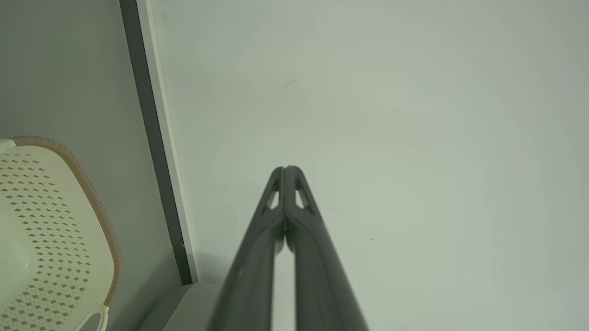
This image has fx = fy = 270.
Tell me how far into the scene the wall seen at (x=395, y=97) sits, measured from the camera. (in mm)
Around 503 mm.
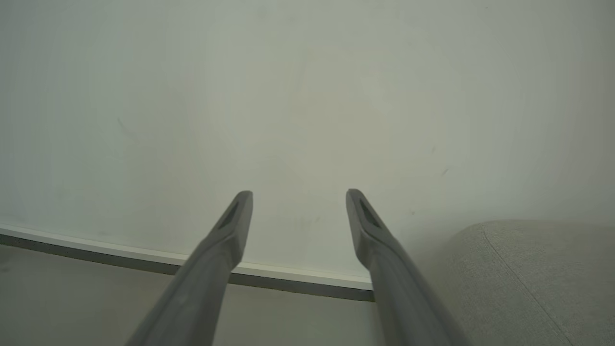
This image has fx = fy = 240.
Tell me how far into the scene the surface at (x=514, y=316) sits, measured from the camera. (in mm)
Around 208 mm.
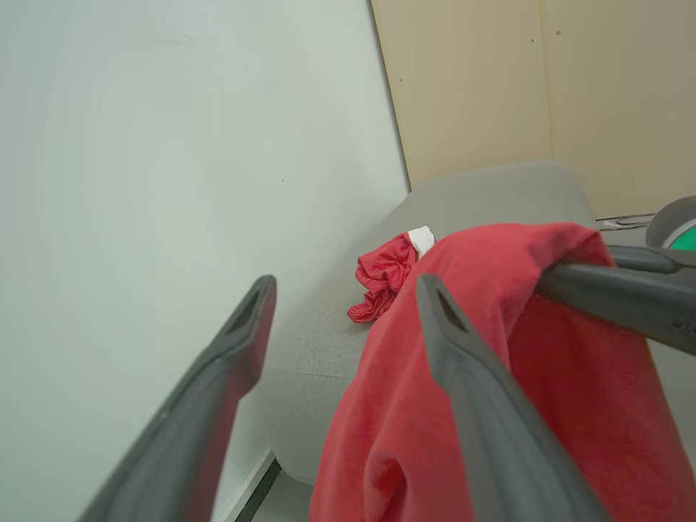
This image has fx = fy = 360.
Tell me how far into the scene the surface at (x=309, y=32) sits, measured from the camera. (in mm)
Around 966 mm.
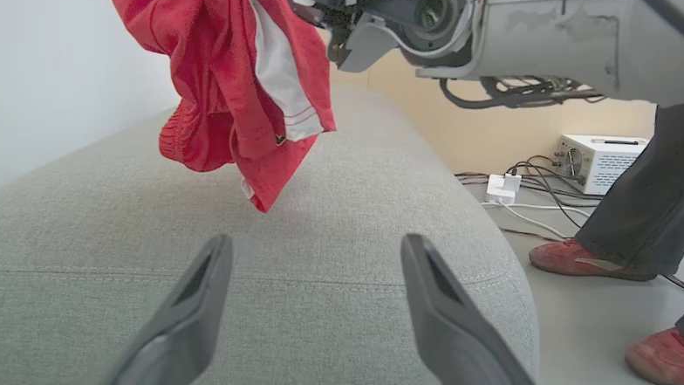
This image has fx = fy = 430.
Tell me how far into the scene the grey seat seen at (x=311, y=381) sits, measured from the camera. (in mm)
Around 294 mm.
